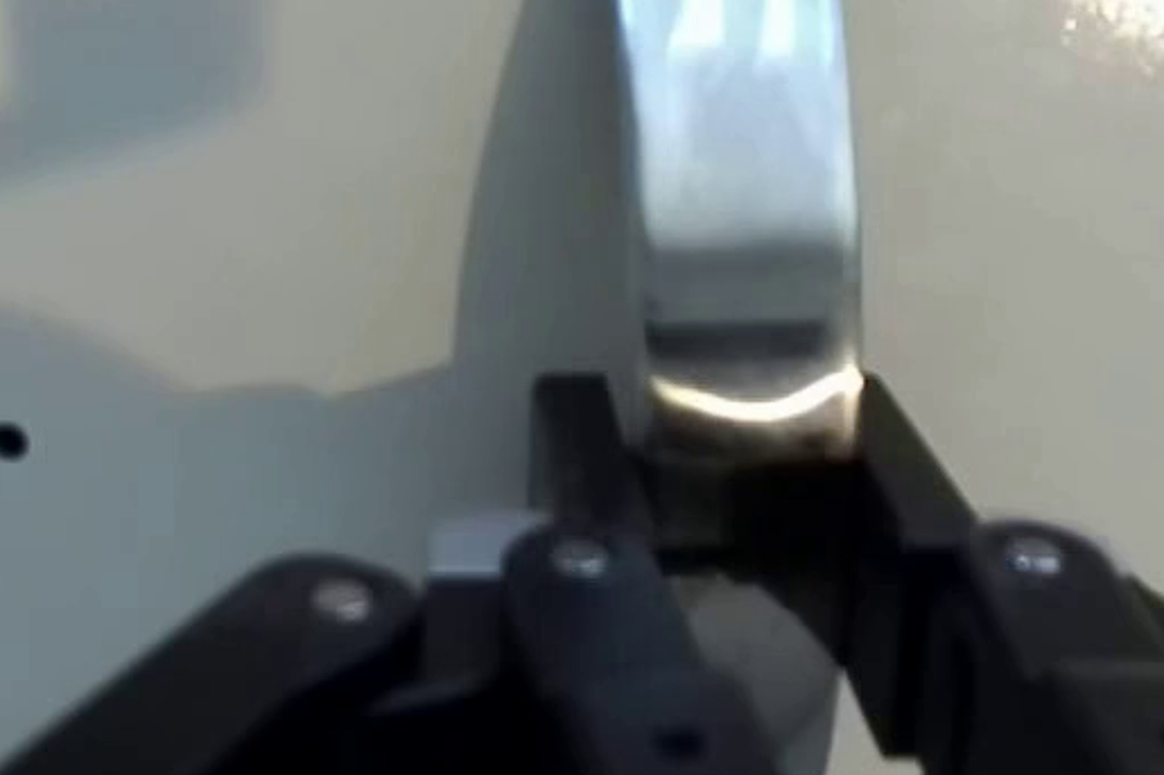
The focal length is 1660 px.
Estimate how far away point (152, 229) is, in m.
0.182
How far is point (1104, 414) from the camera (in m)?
0.190
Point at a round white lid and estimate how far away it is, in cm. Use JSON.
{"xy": [184, 247], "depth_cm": 18.2}
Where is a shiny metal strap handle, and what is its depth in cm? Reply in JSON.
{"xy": [726, 3], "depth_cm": 15.8}
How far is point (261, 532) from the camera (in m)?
0.190
